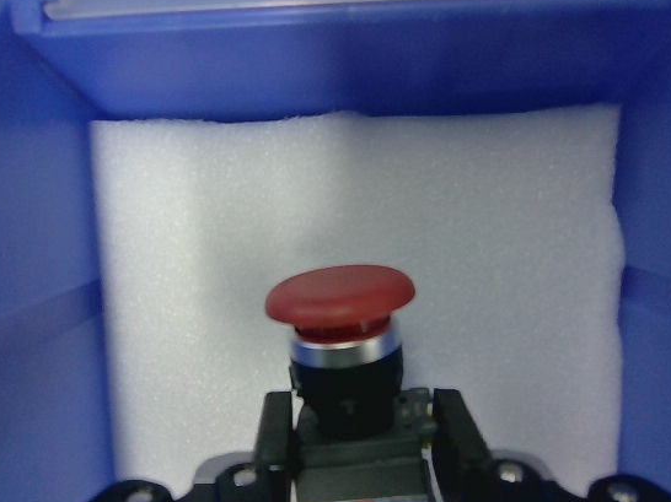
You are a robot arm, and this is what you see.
Counting objects from the left edge of the photo, would the red-capped button @ column 336, row 303 be counted before the white foam?
yes
If the robot clears objects from right to left in the image, which does it pick first, the white foam or the red-capped button @ column 336, row 303?
the white foam
Sorting by position in the frame with the lowest in the image listed first, which of the red-capped button @ column 336, row 303 or the white foam comes first?
the red-capped button
